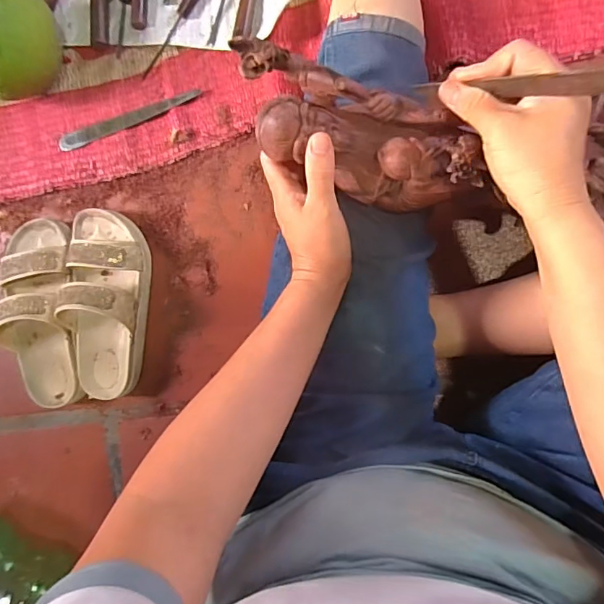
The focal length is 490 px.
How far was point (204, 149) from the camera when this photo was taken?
23.41 inches

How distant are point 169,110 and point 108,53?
11.5cm

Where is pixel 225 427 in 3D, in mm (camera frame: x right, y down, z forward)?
(-53, 86, 343)

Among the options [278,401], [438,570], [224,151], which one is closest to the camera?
[438,570]

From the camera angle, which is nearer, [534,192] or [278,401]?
[534,192]

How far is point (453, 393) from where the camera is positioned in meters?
0.569

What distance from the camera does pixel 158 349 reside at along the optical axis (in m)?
0.614

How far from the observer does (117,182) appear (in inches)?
24.03

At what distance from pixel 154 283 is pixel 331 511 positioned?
1.246 feet

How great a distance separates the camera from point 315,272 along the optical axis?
1.245ft

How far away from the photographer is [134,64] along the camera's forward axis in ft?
1.974

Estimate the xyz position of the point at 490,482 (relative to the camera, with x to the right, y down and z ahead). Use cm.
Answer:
(13.6, 13.0, 36.7)

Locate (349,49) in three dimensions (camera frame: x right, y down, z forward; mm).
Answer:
(46, -250, 473)

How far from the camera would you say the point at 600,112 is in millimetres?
455

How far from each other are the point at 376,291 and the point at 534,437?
17.6cm

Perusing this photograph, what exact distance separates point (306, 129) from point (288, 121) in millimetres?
15

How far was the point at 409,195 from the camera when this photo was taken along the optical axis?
0.397m

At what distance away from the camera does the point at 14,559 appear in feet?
2.125

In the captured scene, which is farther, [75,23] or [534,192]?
[75,23]

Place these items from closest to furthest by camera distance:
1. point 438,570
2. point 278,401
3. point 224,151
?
1. point 438,570
2. point 278,401
3. point 224,151

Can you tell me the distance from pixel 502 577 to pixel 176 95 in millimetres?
577

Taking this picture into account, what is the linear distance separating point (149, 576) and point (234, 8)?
1.936 ft

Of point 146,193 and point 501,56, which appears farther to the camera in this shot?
point 146,193
